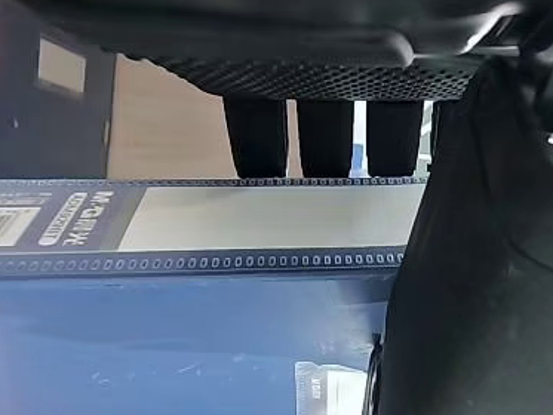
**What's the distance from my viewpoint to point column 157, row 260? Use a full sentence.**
Looking through the camera, point column 157, row 260 is about 0.103 m away.

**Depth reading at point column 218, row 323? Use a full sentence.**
Looking through the camera, point column 218, row 323 is about 0.108 m away.

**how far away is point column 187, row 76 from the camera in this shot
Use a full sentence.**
Relative to the camera, point column 187, row 76 sits at a depth of 0.089 m.

